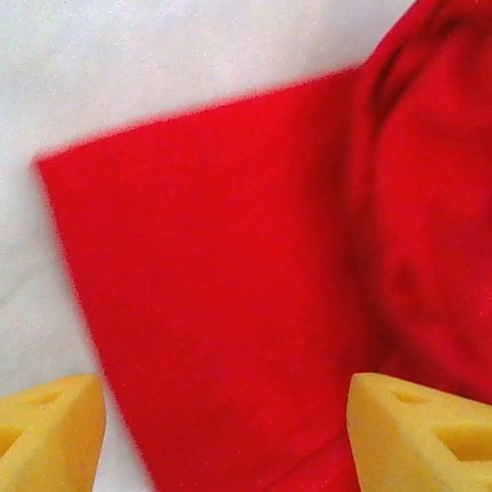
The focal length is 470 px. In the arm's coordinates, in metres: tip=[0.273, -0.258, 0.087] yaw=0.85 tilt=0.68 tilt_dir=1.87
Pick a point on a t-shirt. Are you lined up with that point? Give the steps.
T-shirt: at (230, 280)
Going straight down, the gripper lands at: (150, 352)
Gap right in the image: about 0.027 m
Gap up in the image: about 0.024 m
Image right, in the arm's axes = (cos(yaw), sin(yaw)) = (cos(0.85), sin(0.85)) = (0.660, 0.751)
Image up, in the arm's axes = (-sin(yaw), cos(yaw)) = (-0.751, 0.660)
Move = gap right * image right + gap up * image up = 0.027 * (0.660, 0.751) + 0.024 * (-0.751, 0.660) = (0.000, 0.036) m
New position = tip + move = (0.273, -0.258) + (0.000, 0.036) = (0.273, -0.222) m
Length of the move = sqrt(0.000^2 + 0.036^2) = 0.036 m
Lined up (within 0.02 m)? 0.036 >= 0.02, so no
